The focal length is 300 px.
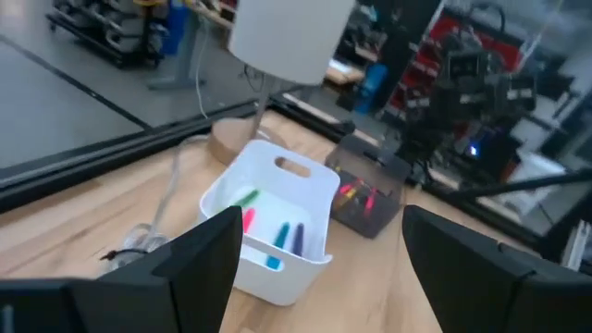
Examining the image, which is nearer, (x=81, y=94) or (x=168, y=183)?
(x=168, y=183)

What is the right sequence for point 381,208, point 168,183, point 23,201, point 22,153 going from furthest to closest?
1. point 22,153
2. point 381,208
3. point 168,183
4. point 23,201

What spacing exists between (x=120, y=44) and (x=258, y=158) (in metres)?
2.965

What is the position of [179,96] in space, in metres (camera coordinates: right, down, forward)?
(-1.093, -0.671, 2.756)

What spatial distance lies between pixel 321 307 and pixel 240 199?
18.0 centimetres

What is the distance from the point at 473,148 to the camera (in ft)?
13.817

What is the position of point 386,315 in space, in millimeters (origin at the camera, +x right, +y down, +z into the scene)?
(106, 177, 359)

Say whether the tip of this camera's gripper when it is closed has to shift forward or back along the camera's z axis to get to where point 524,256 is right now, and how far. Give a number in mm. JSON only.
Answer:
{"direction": "back", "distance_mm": 42}

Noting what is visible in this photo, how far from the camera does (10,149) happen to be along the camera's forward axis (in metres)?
1.517

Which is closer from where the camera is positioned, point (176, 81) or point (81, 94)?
point (81, 94)

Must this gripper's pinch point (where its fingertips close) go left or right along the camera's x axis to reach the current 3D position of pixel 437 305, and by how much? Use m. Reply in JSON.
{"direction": "right", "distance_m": 0.030}

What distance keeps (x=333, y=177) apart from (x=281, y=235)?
0.109 metres

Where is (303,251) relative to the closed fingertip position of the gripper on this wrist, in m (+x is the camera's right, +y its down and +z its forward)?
(-0.003, 0.087, 0.278)

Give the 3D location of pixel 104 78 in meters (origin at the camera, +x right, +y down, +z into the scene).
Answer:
(-1.630, -0.765, 2.489)

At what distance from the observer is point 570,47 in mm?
3917

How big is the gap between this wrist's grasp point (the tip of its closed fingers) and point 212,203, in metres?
0.230

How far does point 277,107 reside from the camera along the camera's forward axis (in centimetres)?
80.0

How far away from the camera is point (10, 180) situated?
29.8 cm

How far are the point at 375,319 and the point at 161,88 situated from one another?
2.909 m

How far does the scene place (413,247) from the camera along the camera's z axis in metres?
0.099

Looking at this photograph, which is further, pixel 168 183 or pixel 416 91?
pixel 416 91

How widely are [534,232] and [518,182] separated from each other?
6.09 inches

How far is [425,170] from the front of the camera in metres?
0.745

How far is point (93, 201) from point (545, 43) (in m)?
5.420

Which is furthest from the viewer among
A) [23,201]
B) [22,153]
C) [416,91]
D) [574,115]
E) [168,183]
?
[574,115]

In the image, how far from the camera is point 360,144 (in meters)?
0.629

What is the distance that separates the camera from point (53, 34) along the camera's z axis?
277.4cm
